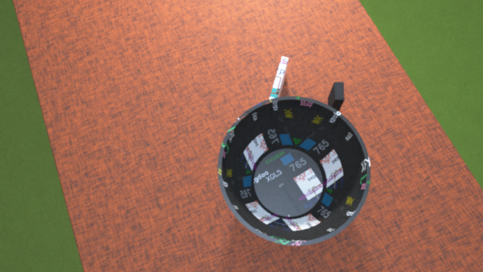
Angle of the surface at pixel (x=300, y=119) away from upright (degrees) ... 23
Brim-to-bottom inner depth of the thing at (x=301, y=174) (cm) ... 9
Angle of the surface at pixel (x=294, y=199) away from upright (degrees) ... 90
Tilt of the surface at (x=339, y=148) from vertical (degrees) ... 25
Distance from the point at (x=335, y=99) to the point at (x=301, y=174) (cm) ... 12
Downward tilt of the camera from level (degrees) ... 71
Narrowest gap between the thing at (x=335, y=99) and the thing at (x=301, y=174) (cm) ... 3
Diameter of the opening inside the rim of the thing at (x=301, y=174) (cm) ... 18
